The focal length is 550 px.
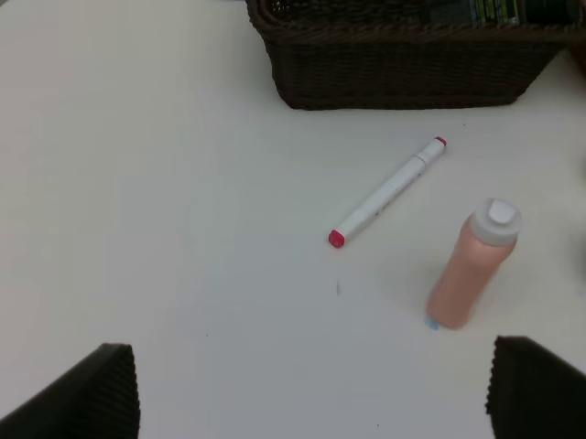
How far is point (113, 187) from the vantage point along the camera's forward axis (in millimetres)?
447

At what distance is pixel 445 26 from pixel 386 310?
0.223 m

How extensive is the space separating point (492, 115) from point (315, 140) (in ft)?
0.576

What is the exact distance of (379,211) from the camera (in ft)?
1.513

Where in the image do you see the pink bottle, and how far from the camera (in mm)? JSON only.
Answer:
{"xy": [472, 268], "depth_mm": 355}

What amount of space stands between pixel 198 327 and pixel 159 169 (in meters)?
0.139

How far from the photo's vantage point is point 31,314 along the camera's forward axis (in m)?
0.391

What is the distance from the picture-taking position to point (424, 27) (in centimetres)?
42.8

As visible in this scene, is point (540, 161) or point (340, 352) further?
point (540, 161)

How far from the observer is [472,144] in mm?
512

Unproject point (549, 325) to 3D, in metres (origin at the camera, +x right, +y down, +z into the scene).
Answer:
(0.198, 0.080, 0.440)

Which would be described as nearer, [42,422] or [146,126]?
[42,422]

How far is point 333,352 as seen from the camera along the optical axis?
40.6cm

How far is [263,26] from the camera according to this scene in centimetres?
40.6

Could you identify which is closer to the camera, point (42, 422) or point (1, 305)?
point (42, 422)

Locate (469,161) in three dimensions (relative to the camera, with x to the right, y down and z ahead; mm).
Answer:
(154, -56, 503)

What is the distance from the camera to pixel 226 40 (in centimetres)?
54.0

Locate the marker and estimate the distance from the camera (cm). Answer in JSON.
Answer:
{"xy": [388, 192], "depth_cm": 46.3}

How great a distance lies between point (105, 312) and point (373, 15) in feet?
1.236
